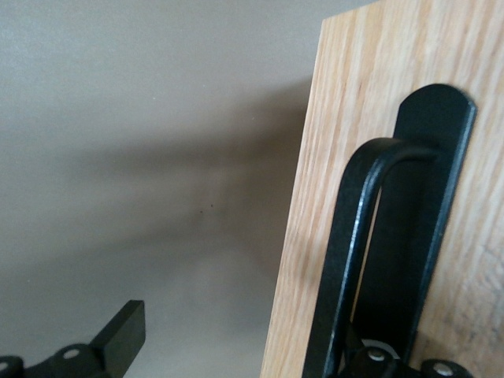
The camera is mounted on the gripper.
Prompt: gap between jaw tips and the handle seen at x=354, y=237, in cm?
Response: 8.2

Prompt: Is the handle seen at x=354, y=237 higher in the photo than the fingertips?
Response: yes

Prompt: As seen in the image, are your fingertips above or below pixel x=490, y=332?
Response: above

